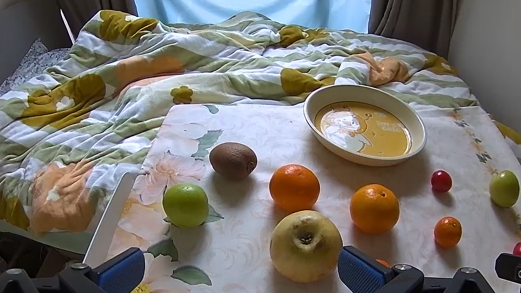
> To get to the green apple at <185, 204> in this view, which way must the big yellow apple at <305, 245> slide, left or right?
left
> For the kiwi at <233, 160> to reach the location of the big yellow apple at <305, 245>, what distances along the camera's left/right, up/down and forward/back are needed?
right: 2.6 in, down: 3.3 in, back: 4.1 in
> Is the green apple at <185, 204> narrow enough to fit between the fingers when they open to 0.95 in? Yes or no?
no
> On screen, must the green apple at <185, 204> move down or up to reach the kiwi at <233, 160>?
up
